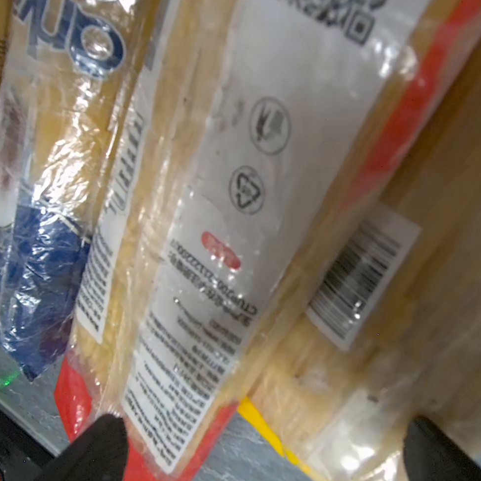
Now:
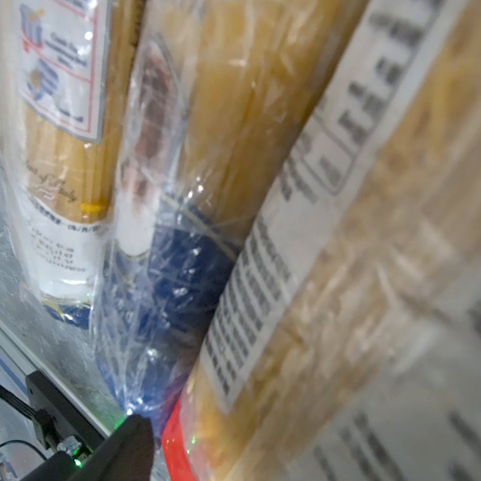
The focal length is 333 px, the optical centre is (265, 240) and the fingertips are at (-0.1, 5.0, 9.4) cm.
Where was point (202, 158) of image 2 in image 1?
[45, 165]
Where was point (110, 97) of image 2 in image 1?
out of view
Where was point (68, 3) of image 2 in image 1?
out of view
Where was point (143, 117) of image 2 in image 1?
[4, 134]
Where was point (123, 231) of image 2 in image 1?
out of view
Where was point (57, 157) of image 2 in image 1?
out of view
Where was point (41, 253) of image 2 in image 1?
out of view
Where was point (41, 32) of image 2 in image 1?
out of view
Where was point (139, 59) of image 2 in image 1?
[0, 96]
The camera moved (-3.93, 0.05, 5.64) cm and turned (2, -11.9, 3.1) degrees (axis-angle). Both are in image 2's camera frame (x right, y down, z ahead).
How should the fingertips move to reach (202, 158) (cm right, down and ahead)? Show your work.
In image 1: (45, 165)
Lens distortion: small
With the camera's turn undone = (45, 165) rotated by (-2, 11.9, -3.1) degrees = (132, 193)
Parallax in x = 132 - 202 = -70 px
Pixels from centre = 132 - 265 = -133 px
Depth = (focal length * move right - pixels from centre * move ahead) / parallax = (333 * (-3.93) - (-133) * 5.64) / (-70) = (-1308.69 - (-750.12)) / (-70) = -558.57 / (-70) = 8.0 cm
Right of the camera ~ -1.5 cm
Down from the camera ~ -1.8 cm
Offset = (right, down, depth) - fingertips = (-1.5, -1.8, 8.0) - (-0.1, 5.0, 9.4) = (-1.4, -6.8, -1.4) cm
If I closed now, would that point be between the fingertips? no
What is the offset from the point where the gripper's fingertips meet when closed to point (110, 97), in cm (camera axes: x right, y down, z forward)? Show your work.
In image 1: out of view, so can't triangulate
Depth by eye ~ 8.9 cm
Right of the camera ~ -4.1 cm
Down from the camera ~ -3.6 cm
Offset = (right, down, depth) - fingertips = (-4.1, -3.6, 8.9) - (-0.1, 5.0, 9.4) = (-4.0, -8.6, -0.5) cm
If I closed now, would that point be between the fingertips? no
